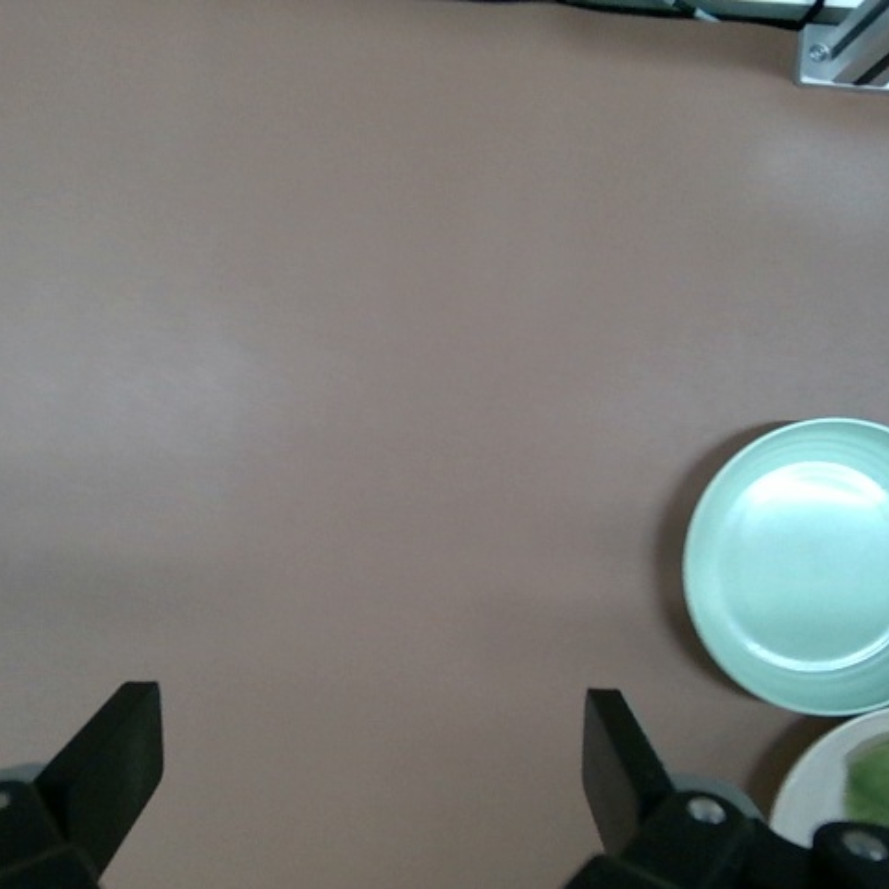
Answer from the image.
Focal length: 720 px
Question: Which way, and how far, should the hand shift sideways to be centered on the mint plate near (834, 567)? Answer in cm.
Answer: right: 29.6 cm

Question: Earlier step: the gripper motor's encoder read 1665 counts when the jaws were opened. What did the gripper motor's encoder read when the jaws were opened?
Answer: 1665 counts

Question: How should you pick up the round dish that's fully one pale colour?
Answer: Grip it gently by the rim and keep it level, since it may be breakable and its glossy surface could slip.

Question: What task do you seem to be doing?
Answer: Possibly handling dishes on a tabletop

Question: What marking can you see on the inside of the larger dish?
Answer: It has a shiny circular ring around its flat centre, with faint concentric lines towards the rim.

